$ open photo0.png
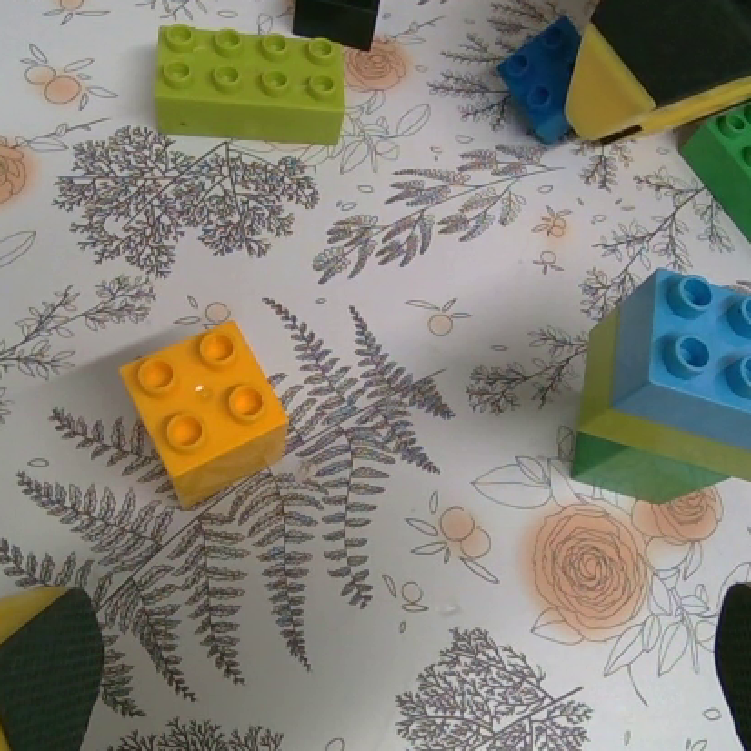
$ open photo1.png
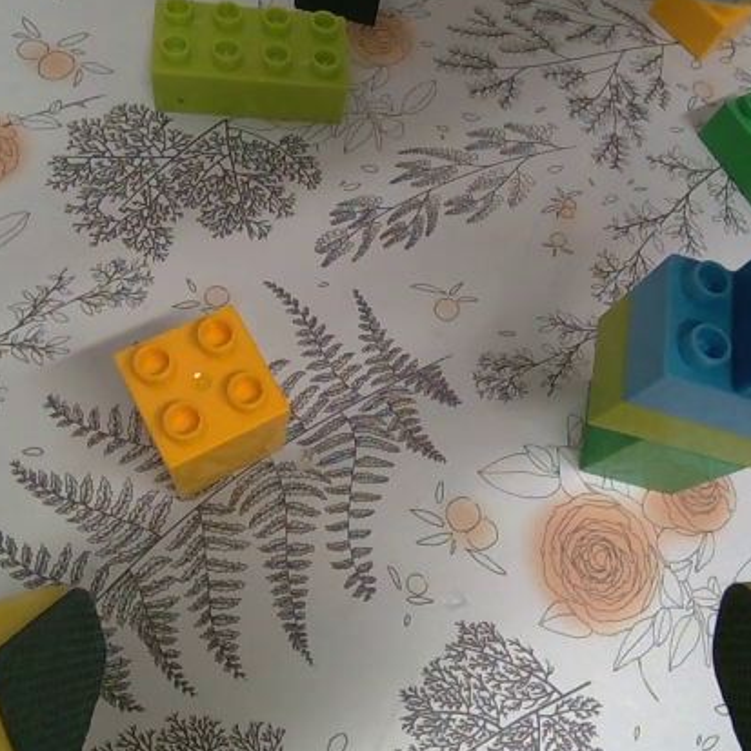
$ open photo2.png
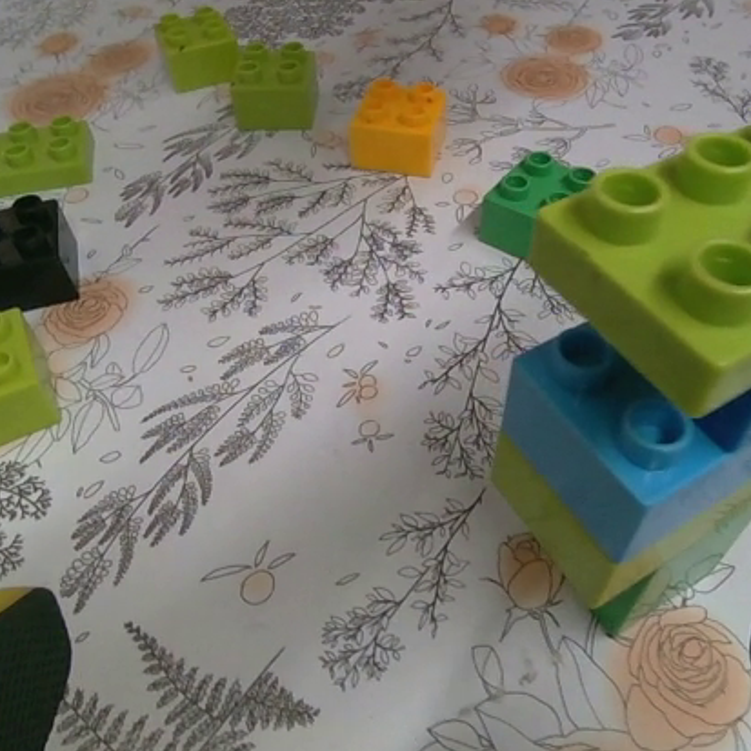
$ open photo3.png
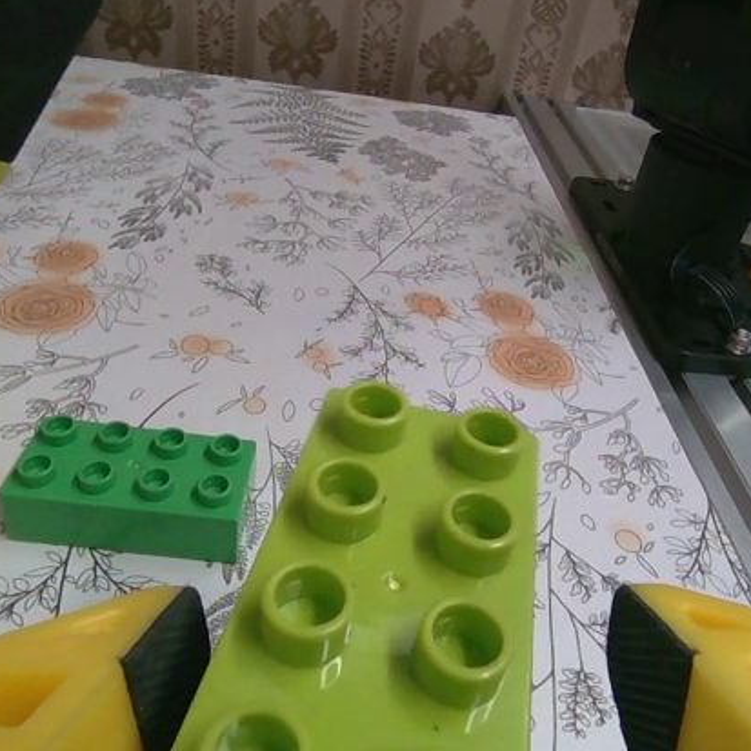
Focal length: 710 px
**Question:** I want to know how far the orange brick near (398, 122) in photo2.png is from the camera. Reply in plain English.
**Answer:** Its depth is about 26.4 cm.

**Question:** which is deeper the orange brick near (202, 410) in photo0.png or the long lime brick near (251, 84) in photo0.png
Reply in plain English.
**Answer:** That would be the long lime brick.

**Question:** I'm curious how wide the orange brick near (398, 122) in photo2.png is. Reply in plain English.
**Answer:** That'd be about 3.3 cm.

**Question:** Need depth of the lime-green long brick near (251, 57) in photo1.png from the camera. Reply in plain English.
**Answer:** The depth is 23.3 cm.

